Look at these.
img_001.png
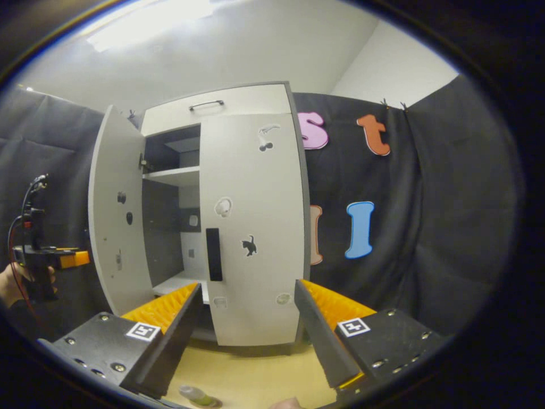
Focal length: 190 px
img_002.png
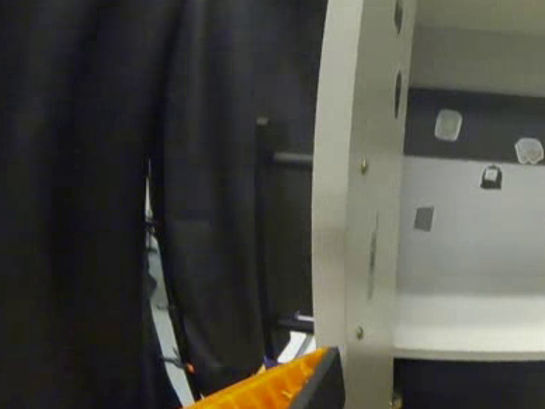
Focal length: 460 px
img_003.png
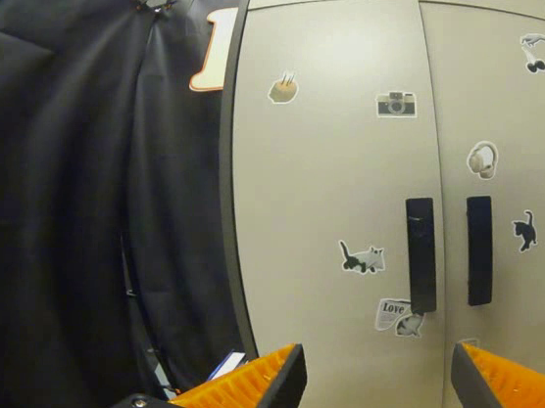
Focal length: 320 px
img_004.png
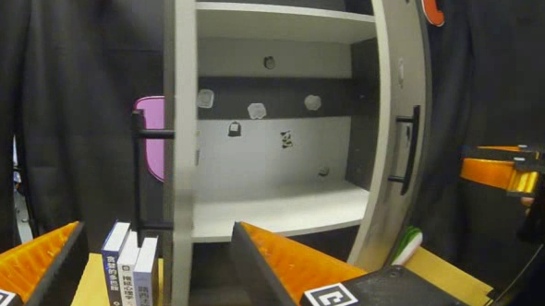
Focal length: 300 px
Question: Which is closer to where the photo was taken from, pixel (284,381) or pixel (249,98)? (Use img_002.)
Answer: It looks like pixel (284,381) is nearer.

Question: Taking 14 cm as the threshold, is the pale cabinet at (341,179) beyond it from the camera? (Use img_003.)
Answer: Yes

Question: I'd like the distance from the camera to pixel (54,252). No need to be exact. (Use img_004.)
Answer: About 10 cm from the camera.

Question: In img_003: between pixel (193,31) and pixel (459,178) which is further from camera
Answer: Pixel (193,31) is the farther one.

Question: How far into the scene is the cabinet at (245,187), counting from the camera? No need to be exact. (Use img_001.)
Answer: Close to 45 cm.

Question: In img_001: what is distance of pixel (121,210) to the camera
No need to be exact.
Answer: Looks like 36 cm.

